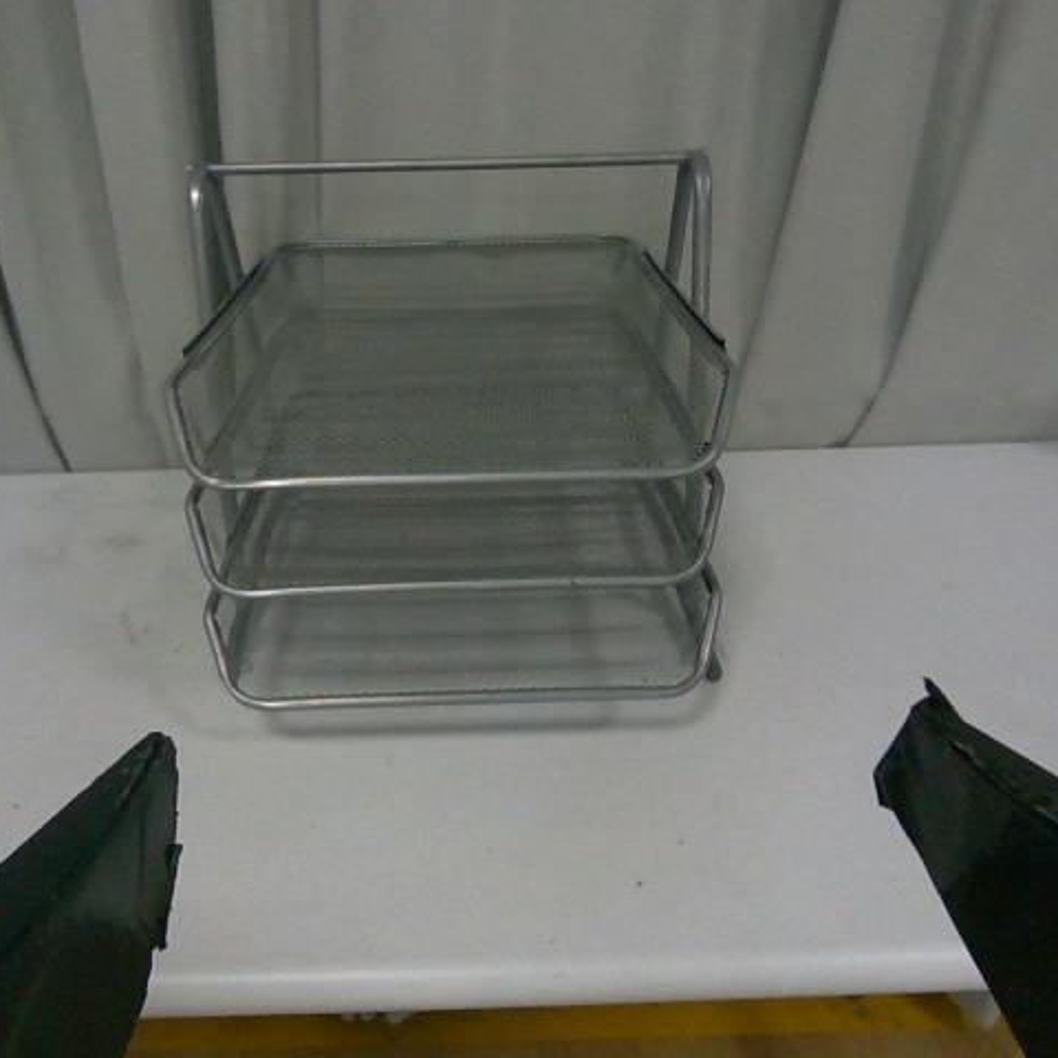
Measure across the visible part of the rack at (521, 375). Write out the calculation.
Actual size ≈ 24.5 cm
Edge pixels: (178, 438), (729, 424)
Size in the image = √((729 − 178)² + (438 − 424)²) = 551 px
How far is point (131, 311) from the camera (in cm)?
65.2
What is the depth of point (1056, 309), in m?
0.666
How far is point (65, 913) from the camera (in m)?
0.074
